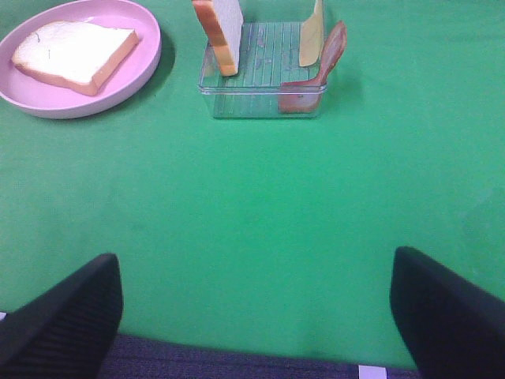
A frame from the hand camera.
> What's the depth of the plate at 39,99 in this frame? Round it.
approximately 47cm
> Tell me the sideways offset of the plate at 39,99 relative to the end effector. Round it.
left: 24cm
